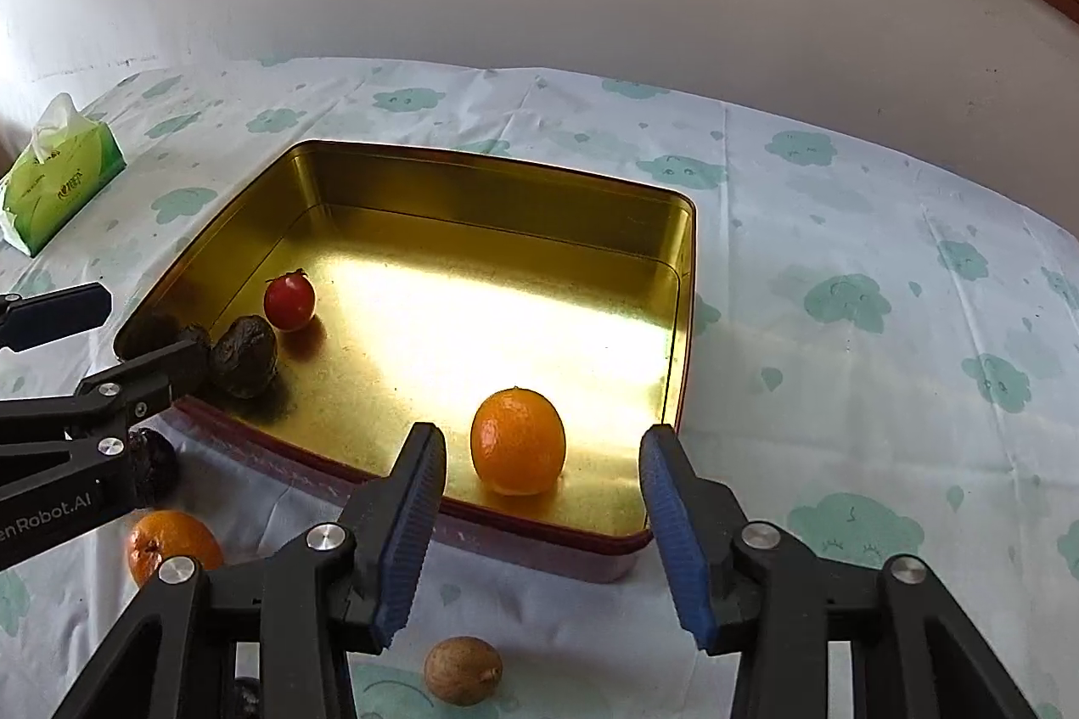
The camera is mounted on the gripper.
**Mirror the photo across its vertical centre line. From the small brown fruit at 461,671, which way is the red tomato at 287,304 now, left or right?**
right

**If the orange at 518,446 were pushed directly away from the red tomato at 287,304, would it move to the right or left in the image?**
right

**Scanning this photo from bottom to top, which do you reach first, the orange at 518,446 or the red tomato at 287,304?**
the orange

